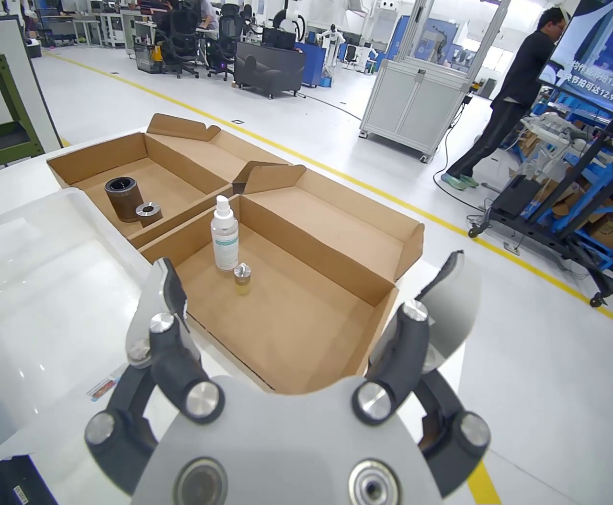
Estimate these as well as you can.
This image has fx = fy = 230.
* **range to the spot at <495, 393> (millimeters):** 895
* **distance from camera to the spot at <526, 294> (millimeters):** 1313
* **sensor-to-spot at <110, 350> distance (millimeters):** 287
